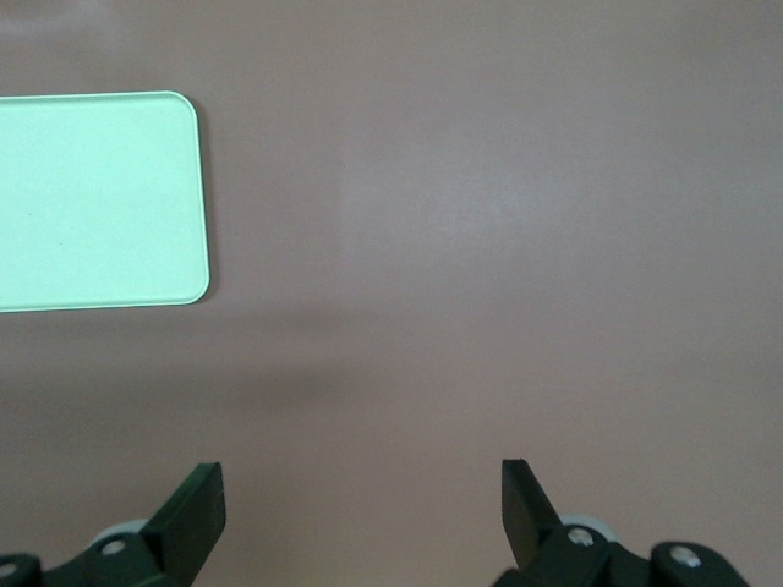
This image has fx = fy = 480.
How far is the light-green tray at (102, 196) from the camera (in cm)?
60.7
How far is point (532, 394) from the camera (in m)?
0.634
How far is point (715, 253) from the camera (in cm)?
61.5
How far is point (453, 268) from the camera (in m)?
0.616
